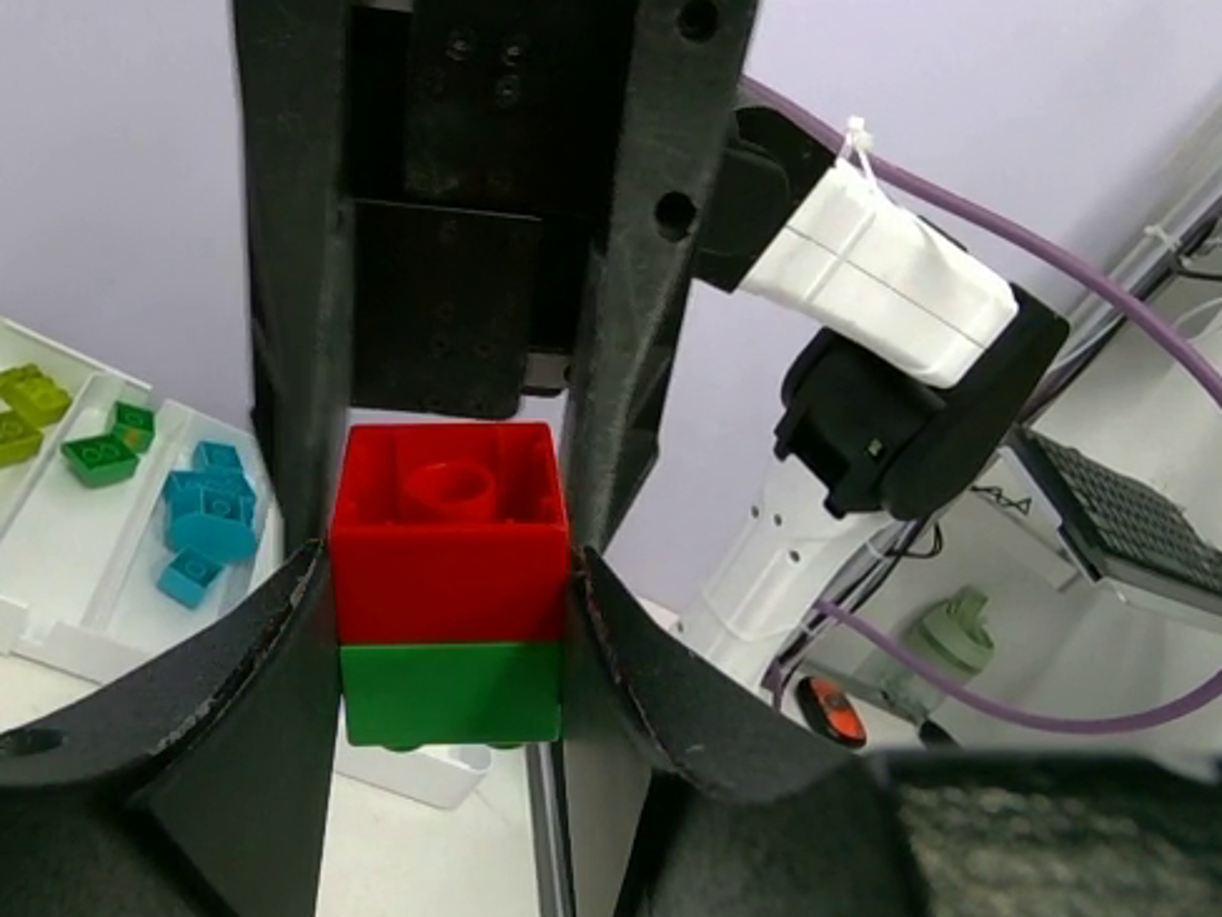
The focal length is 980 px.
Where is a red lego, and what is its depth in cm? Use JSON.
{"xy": [446, 534], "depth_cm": 12.9}
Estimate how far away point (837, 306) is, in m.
0.388
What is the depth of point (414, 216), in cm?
19.6
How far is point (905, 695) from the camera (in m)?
1.143
